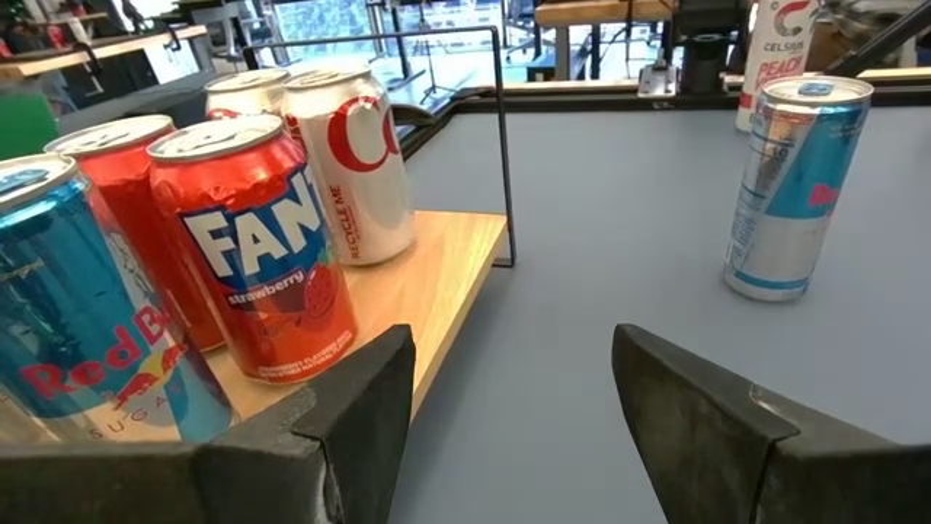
Input: What's the distance between the gripper's fingertips and the red can at <261, 249>? No need to be exact.
Output: 0.14 m
Input: Check the distance from my fingertips to the white can at <349, 165>. No need to be exact.
Output: 0.21 m
